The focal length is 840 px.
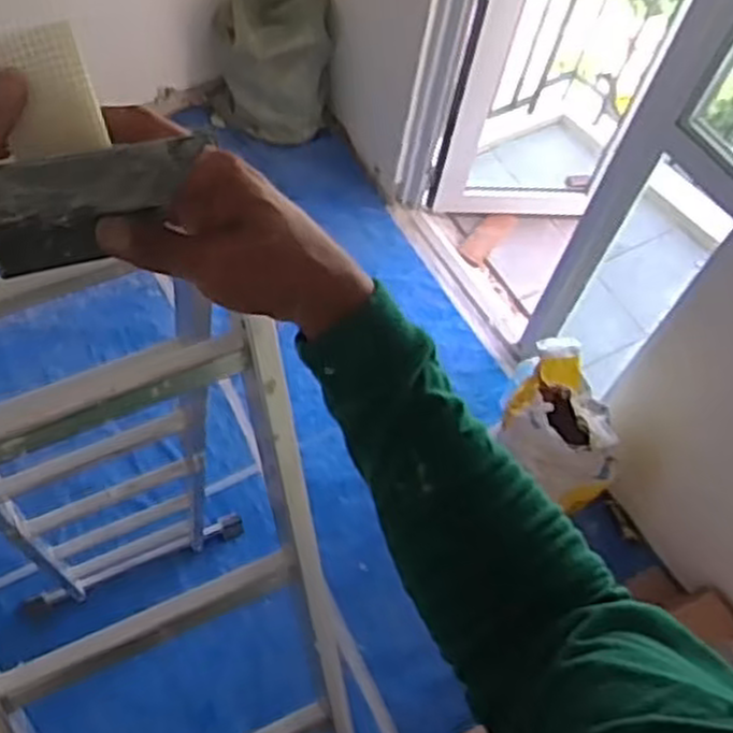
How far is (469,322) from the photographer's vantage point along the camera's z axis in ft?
8.457

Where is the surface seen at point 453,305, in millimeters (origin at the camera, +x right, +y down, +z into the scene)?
(259, -188, 2622)

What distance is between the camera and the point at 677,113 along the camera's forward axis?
5.857 ft

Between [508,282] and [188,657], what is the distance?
1602 millimetres

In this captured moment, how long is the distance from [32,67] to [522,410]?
72.91 inches

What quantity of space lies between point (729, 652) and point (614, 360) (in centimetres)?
112.7

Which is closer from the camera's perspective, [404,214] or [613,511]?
[613,511]

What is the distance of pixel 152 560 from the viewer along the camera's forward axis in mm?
2140

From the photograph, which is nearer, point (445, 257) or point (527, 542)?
point (527, 542)

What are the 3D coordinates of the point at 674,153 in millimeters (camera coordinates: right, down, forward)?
(644, -453, 1844)

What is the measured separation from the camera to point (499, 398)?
2437mm

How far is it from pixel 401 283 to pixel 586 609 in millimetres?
2161

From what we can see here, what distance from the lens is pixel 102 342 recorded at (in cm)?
253.1

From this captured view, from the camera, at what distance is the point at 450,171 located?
9.091 ft

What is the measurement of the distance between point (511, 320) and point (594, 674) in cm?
234.8

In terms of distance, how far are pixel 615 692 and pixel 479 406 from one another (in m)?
1.948

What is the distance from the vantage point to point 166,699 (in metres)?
1.988

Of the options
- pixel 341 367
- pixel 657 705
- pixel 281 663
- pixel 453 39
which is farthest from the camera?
pixel 453 39

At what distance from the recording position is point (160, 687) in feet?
6.531

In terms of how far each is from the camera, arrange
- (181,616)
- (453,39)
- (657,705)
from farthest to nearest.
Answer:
(453,39)
(181,616)
(657,705)

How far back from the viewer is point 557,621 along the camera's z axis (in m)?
0.445

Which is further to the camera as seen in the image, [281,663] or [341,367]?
[281,663]

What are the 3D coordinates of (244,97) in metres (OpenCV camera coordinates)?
(-0.419, -0.921, 2.824)
